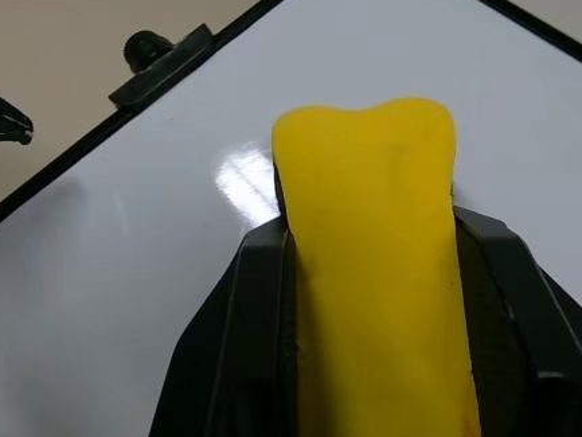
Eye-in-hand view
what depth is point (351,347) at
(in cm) approx. 8.8 cm
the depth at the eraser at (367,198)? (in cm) approx. 9.6 cm
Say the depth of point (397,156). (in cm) approx. 9.9 cm
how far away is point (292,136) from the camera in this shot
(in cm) approx. 10.3 cm
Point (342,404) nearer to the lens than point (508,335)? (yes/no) no
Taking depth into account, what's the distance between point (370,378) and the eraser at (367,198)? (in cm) approx. 3.1 cm
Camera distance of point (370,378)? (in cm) approx. 8.6 cm
